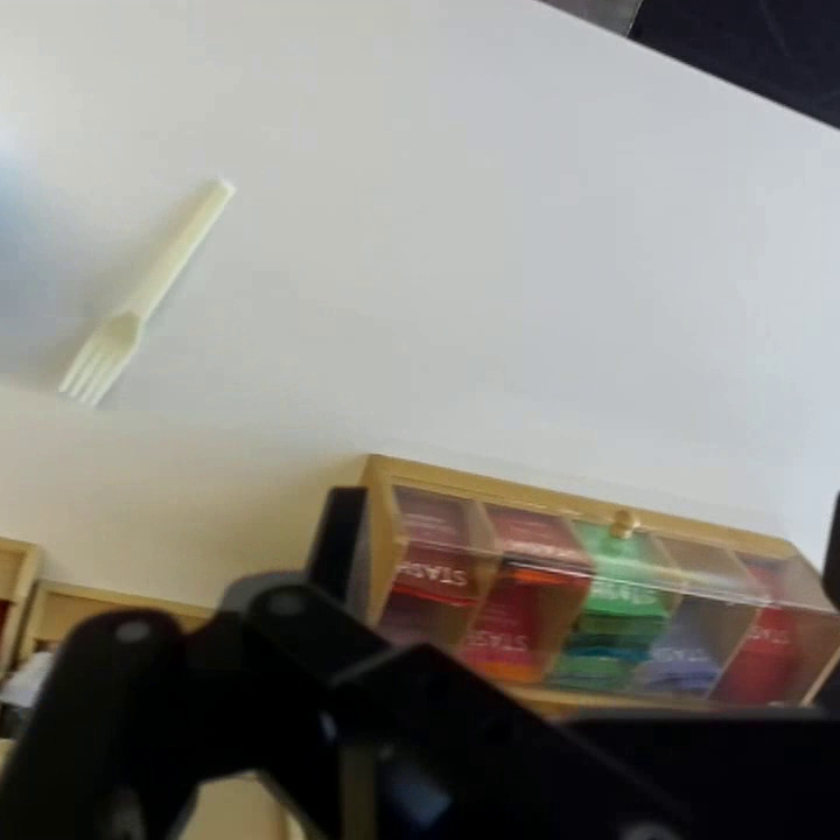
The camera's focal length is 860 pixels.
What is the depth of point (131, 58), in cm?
42.1
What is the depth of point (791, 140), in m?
0.514
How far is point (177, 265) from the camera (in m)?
0.470
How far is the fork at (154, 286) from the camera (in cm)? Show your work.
True span ≈ 15.4 cm
Edges: (73, 398), (229, 183)
Apparent span = sqrt((229 - 73)^2 + (398 - 183)^2) = 266 px
Depth = focal length * true span / apparent span = 860 * 15.4 / 266 = 49.8 cm
